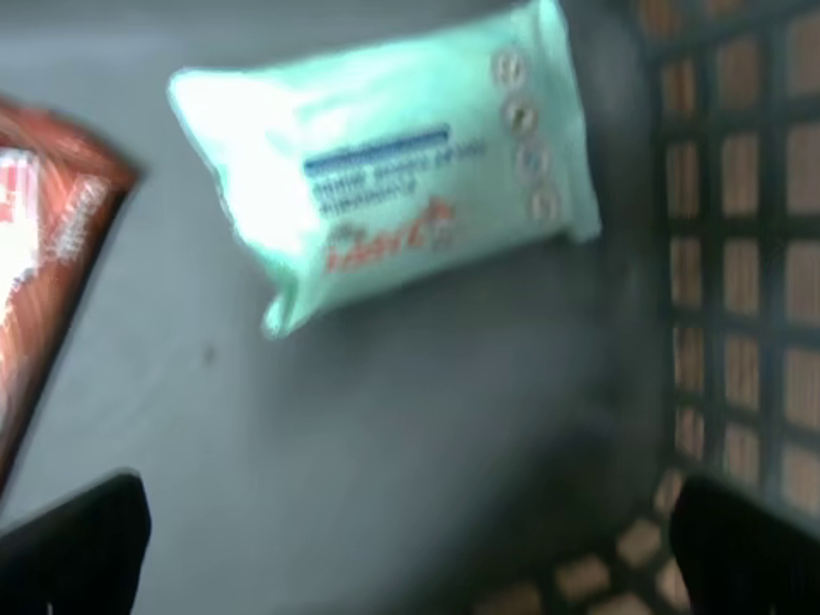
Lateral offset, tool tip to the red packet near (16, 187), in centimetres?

Left by 10.4 centimetres

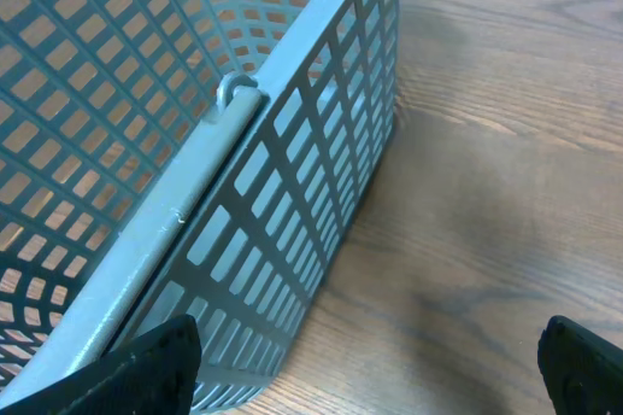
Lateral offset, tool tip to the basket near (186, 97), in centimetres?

Left by 20.7 centimetres

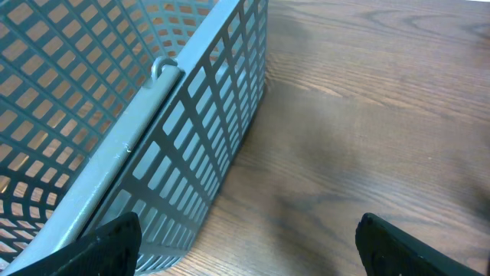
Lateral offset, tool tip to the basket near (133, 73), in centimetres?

Left by 20.6 centimetres

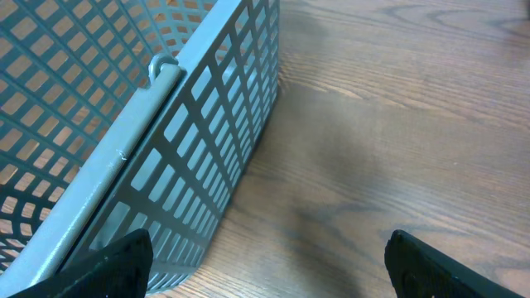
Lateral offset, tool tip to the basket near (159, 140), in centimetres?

Left by 5.5 centimetres

